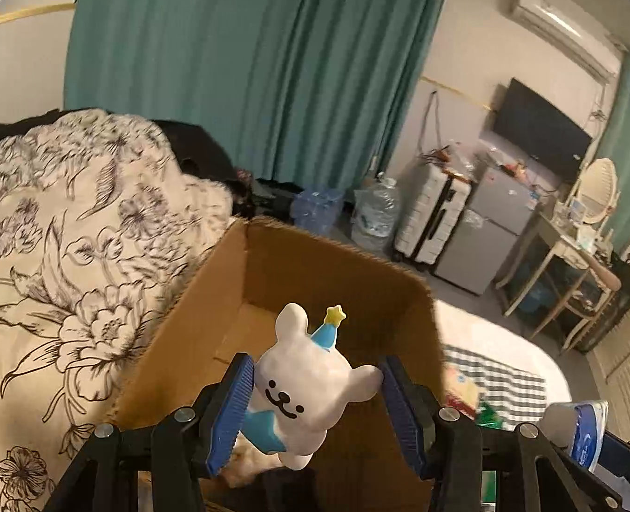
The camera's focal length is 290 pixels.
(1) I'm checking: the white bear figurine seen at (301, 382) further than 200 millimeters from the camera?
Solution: No
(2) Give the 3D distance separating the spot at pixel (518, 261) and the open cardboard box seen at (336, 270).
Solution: Around 1948 millimeters, point to point.
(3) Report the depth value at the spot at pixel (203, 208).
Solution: Close to 440 millimeters.
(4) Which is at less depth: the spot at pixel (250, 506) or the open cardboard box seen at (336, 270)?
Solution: That would be the spot at pixel (250, 506).
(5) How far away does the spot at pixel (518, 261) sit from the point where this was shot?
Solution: Its depth is about 1659 millimeters.
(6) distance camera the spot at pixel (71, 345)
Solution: Approximately 171 millimeters.
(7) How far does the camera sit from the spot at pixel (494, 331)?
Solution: The depth is 475 millimeters.
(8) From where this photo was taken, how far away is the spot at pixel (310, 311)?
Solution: Depth: 366 millimeters.
